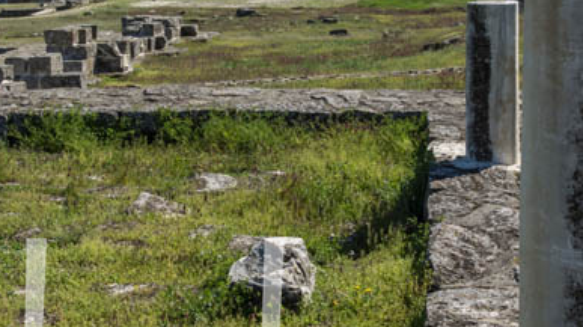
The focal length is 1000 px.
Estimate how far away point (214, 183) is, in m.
8.500
